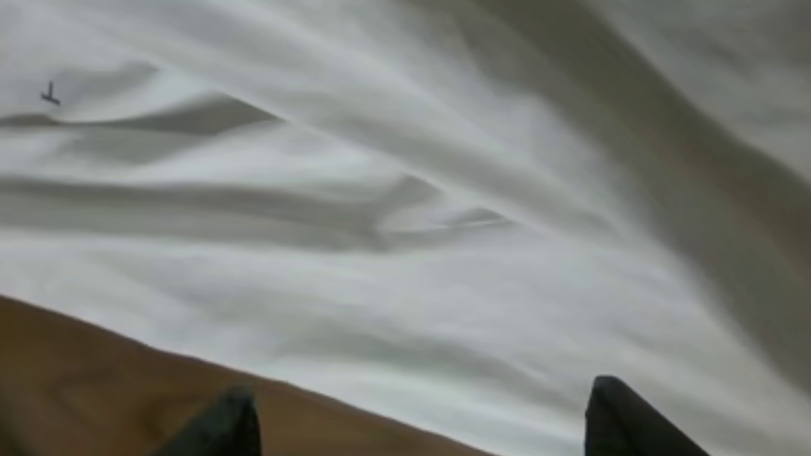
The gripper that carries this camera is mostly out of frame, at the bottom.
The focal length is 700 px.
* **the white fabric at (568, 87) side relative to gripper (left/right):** right
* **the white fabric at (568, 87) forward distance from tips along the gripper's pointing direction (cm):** 8.3
